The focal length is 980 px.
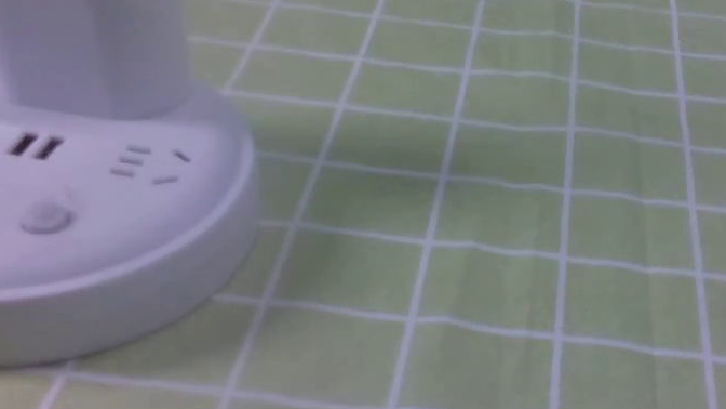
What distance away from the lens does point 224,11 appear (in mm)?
487

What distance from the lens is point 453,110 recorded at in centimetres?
42.0

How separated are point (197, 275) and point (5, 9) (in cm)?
10.5

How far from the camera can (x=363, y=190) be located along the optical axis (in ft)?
1.227

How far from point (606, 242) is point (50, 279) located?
0.185 metres

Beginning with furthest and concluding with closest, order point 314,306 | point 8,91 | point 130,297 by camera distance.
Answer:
point 8,91 → point 314,306 → point 130,297

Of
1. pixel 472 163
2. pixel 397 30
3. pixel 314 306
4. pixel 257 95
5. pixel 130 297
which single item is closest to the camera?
pixel 130 297

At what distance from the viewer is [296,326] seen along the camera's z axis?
0.318 metres

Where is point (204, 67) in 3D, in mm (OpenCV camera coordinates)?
(-67, -59, 446)

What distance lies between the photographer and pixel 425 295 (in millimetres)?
328

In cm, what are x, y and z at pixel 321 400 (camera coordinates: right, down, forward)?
(-1.2, 5.8, 29.4)

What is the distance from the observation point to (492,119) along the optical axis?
1.357ft

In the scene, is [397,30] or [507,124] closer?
[507,124]

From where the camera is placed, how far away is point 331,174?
0.383m

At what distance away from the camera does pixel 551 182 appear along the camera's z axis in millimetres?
379

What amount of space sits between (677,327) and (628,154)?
101 mm

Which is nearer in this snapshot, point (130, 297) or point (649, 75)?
point (130, 297)

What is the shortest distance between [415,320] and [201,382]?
0.226 ft

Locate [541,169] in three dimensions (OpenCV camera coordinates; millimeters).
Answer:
(71, -14, 386)

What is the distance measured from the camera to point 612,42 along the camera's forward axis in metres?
0.469

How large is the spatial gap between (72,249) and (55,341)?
0.028 metres

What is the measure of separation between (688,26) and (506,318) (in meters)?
0.238

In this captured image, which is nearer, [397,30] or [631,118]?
[631,118]
